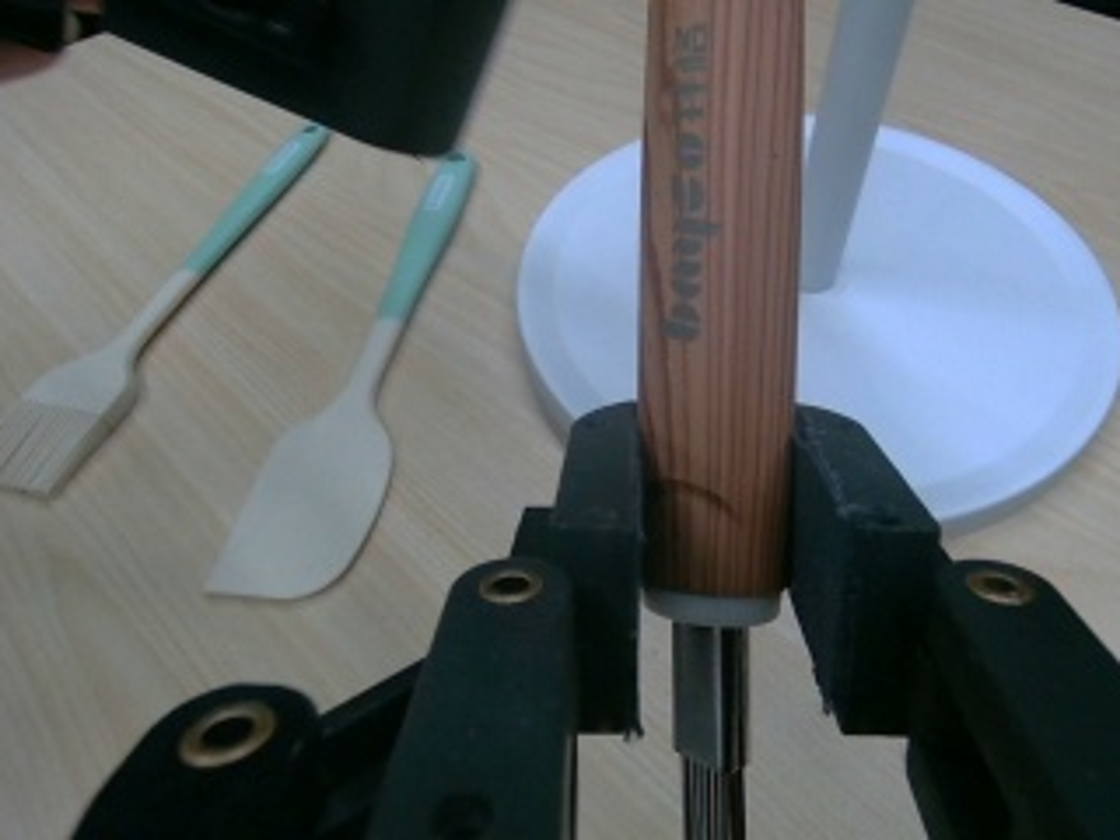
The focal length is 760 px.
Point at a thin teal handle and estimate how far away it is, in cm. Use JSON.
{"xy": [439, 211], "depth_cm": 30.3}
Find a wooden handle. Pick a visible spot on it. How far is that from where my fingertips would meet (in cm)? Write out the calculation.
Where the fingertips would meet: at (706, 463), depth ≈ 11.2 cm
Wooden handle: at (722, 113), depth ≈ 8.2 cm
Forward = object depth − fingertip depth = 8.2 − 11.2 = -3.0 cm
Right of the fingertips ≈ -0.1 cm
Down from the fingertips ≈ -4.0 cm
Straight-line distance = √(forward² + right² + down²) = √((-3.0)² + (-0.1)² + (-4.0)²) = 5.0 cm
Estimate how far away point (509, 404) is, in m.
0.251
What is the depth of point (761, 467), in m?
0.089
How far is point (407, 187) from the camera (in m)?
0.326
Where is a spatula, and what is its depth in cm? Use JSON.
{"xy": [306, 523], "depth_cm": 22.4}
